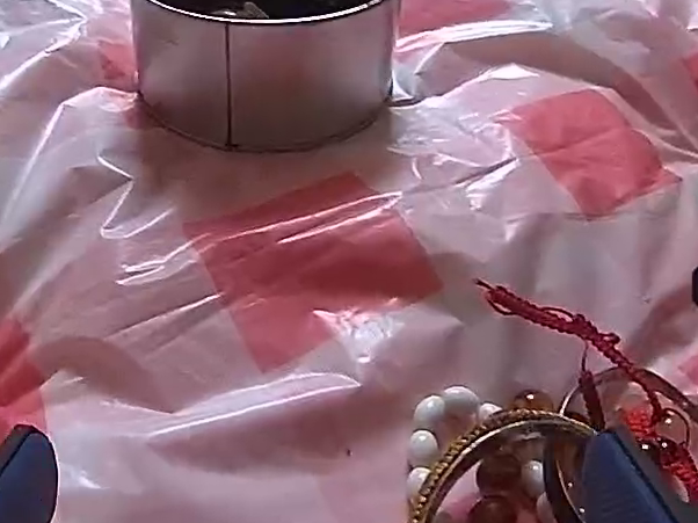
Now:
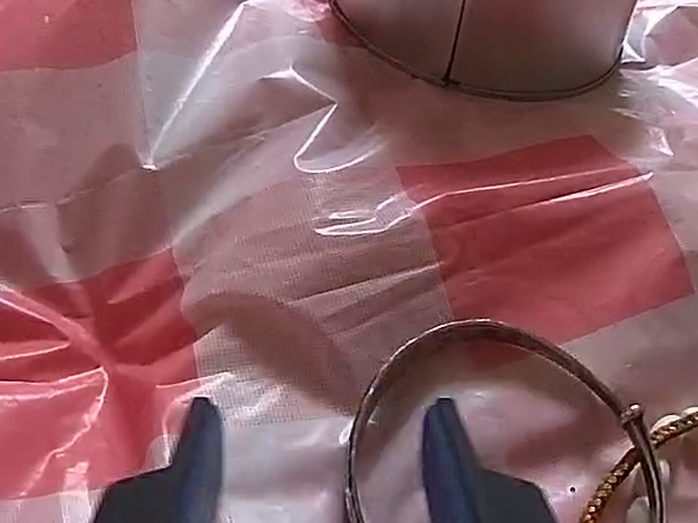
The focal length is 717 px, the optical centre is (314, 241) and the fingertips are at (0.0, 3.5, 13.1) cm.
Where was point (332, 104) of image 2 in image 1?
[130, 181]
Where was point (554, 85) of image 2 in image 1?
[323, 133]
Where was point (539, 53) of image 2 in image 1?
[306, 110]
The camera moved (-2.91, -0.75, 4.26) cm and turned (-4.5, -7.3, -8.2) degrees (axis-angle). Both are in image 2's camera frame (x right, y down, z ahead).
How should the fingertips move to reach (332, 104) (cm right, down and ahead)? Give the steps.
Match in image 1: (130, 181)
Lens distortion: small
With the camera's turn undone = (130, 181) rotated by (4.5, 7.3, 8.2) degrees = (237, 107)
Disparity in x = 237 - 332 = -95 px
Pixels from centre = 237 - 314 = -77 px
Depth = (focal length * move right - pixels from centre * move ahead) / disparity = (717 * (-2.91) - (-77) * 4.26) / (-95) = (-2086.47 - (-328.02)) / (-95) = -1758.45 / (-95) = 18.5 cm
Right of the camera = (x - centre x) * depth / focal length = (332 - 314) * 18.5 / 717 = 0.5 cm
Down from the camera = (y - centre y) * depth / focal length = (104 - 241) * 18.5 / 717 = -3.5 cm
Offset = (right, down, depth) - fingertips = (0.5, -3.5, 18.5) - (0.0, 3.5, 13.1) = (0.5, -7.0, 5.4) cm
Between the fingers? no
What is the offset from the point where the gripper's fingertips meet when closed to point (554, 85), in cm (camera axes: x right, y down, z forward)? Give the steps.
Match in image 1: (323, 133)
Lens distortion: too large to triangulate
Depth by eye: about 19.6 cm
Right of the camera: about 7.0 cm
Down from the camera: about -4.5 cm
Offset = (right, down, depth) - fingertips = (7.0, -4.5, 19.6) - (0.0, 3.5, 13.1) = (7.0, -8.0, 6.5) cm
Between the fingers? no
